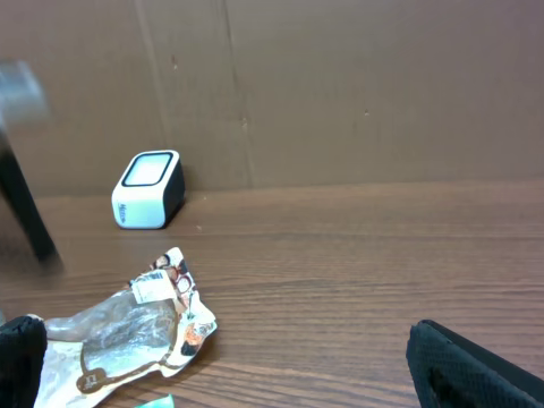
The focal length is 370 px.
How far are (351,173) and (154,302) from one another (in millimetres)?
389

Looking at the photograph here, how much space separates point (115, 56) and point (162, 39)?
0.10 metres

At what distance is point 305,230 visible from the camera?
1.654ft

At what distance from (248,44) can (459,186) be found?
379 mm

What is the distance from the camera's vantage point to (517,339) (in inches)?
12.44

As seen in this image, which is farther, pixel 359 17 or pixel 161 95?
pixel 161 95

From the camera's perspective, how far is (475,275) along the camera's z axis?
1.279 feet

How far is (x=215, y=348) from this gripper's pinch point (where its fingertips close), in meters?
0.26

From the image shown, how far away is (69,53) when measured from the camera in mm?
608

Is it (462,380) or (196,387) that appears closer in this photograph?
(462,380)

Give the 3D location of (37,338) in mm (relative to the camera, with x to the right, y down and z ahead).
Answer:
(-59, 34, 87)

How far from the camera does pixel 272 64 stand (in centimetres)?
56.0

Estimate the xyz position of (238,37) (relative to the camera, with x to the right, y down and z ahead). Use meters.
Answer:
(-0.051, -0.251, 0.551)

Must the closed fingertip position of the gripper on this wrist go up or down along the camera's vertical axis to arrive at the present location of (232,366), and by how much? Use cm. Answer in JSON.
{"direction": "down", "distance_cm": 10.5}

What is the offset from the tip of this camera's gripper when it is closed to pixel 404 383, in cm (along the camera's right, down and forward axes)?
(10.9, 10.1, 19.4)

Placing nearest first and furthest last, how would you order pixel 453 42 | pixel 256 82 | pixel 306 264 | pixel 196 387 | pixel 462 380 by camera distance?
pixel 462 380
pixel 196 387
pixel 306 264
pixel 453 42
pixel 256 82

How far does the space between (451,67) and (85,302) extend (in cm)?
56.3

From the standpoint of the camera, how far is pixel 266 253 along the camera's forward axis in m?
0.47

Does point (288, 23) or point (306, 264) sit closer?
point (306, 264)

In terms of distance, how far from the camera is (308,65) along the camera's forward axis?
55.2 centimetres

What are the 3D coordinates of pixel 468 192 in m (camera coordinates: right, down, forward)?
(0.278, -0.017, 0.552)

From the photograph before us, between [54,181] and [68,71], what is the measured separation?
0.24 meters

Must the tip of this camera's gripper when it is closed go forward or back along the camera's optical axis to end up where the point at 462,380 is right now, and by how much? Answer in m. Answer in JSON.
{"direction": "back", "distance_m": 0.017}

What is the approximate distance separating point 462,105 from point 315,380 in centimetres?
43.8

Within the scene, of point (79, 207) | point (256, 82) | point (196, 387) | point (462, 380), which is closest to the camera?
point (462, 380)

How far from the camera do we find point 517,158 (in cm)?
56.0

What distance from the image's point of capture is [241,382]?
0.30m
